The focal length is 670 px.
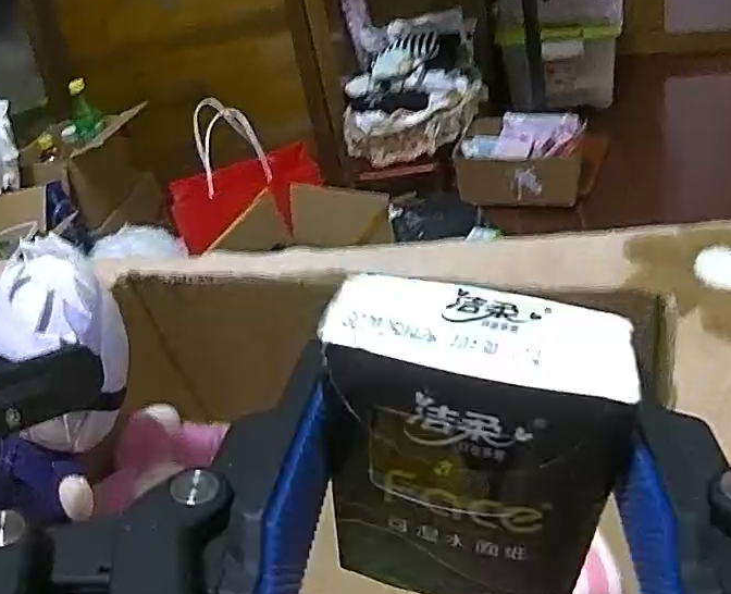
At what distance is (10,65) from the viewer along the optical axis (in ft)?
5.184

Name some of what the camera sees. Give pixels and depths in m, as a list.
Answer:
- black tissue pack [478, 444]: 0.100 m
- doll [53, 323]: 0.192 m

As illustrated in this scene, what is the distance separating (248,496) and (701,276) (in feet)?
1.148

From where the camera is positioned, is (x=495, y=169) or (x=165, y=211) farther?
(x=165, y=211)

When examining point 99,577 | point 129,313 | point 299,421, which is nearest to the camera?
point 99,577

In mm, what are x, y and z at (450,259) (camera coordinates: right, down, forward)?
(57, -25, 446)

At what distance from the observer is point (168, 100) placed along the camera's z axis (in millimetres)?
1531

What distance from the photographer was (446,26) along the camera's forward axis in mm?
1401

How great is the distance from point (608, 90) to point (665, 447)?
62.51 inches

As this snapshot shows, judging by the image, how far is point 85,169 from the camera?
3.802 feet

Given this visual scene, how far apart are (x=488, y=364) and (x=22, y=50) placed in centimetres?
183.5

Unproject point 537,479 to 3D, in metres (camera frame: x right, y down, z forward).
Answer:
(0.026, 0.029, 0.101)

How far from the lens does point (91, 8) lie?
4.664 feet

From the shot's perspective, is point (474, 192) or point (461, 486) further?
point (474, 192)

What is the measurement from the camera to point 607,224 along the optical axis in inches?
47.72

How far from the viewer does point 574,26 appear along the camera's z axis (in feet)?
4.450

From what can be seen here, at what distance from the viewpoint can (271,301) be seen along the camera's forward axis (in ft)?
0.930

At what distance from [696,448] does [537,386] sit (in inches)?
0.97
